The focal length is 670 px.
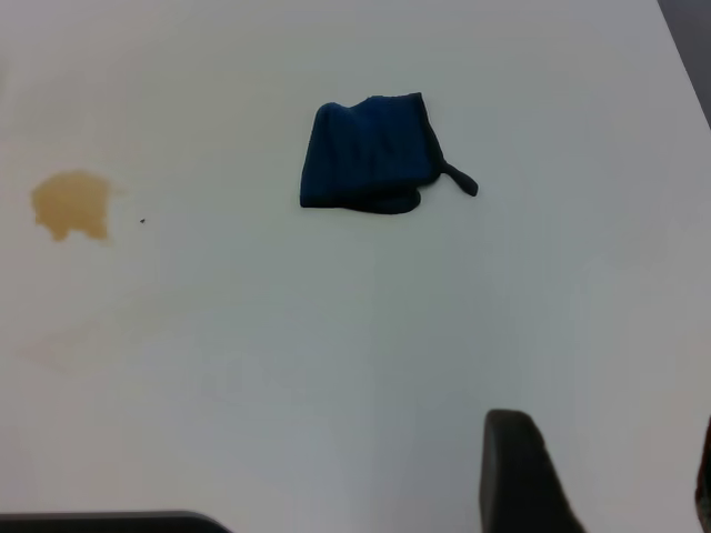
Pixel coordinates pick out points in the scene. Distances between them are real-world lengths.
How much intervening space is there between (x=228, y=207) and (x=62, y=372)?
0.190 meters

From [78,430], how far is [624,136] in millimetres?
525

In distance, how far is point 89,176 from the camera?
0.616 meters

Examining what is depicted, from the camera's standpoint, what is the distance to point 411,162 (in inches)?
23.63

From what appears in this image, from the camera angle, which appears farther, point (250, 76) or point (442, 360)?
point (250, 76)

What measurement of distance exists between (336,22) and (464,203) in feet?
0.890

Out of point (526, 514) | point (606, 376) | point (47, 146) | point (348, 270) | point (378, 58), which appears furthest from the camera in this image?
point (378, 58)

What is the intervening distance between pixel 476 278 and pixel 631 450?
16.8 cm

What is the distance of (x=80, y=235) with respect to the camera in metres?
0.580

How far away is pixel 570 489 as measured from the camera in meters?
0.456

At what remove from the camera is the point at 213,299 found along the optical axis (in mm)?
543

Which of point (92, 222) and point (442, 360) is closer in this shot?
point (442, 360)

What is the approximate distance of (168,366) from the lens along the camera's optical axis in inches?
20.16

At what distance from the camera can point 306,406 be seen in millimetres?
492

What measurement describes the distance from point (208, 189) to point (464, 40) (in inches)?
12.24

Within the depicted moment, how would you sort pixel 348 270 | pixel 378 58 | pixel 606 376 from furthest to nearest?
pixel 378 58 → pixel 348 270 → pixel 606 376

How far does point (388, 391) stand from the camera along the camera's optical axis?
49.6 cm

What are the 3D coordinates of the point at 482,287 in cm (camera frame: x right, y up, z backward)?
(10.7, -1.2, -54.2)

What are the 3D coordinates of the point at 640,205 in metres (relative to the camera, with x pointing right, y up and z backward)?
(0.248, 0.057, -0.582)

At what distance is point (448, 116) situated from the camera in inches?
25.38

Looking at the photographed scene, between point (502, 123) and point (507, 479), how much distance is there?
578 mm

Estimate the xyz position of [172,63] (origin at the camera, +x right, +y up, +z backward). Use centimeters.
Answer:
(-18.0, 21.3, -69.3)

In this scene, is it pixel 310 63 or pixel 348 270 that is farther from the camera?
pixel 310 63
